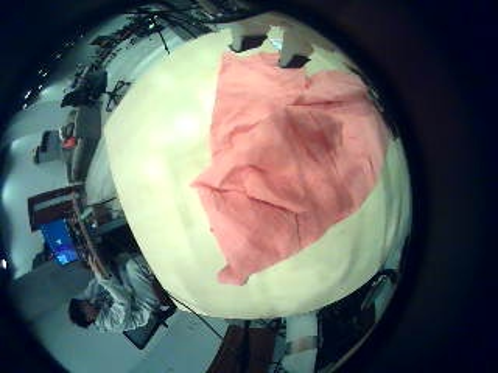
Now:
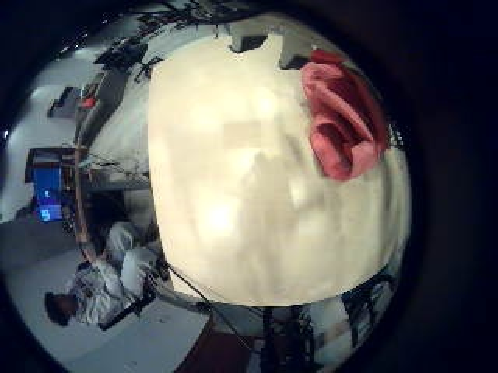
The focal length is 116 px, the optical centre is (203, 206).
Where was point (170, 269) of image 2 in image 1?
[168, 295]
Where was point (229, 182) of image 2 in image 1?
[182, 251]
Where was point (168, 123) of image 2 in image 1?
[131, 202]
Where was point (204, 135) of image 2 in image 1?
[156, 217]
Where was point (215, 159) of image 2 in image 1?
[169, 235]
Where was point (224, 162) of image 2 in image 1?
[175, 238]
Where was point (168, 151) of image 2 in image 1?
[140, 225]
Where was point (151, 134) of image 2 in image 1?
[124, 208]
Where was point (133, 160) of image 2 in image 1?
hidden
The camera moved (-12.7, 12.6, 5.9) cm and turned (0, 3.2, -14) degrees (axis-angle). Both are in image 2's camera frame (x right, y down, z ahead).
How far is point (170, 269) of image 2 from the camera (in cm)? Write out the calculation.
Match in image 1: (168, 295)
Lens distortion: too large to triangulate
Depth by eye: about 27.4 cm
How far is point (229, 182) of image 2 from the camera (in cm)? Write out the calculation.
Match in image 1: (182, 251)
Lens distortion: small
Without the rotation = (182, 251) rotated by (0, -3.2, 14) degrees = (165, 244)
Shift in x = 165 - 229 = -64 px
Pixels from centre = 165 - 203 = -38 px
Depth = (focal length * move right - pixels from centre * move ahead) / shift = (116 * (-12.7) - (-38) * 5.9) / (-64) = (-1473.2 - (-224.2)) / (-64) = -1249 / (-64) = 19.5 cm
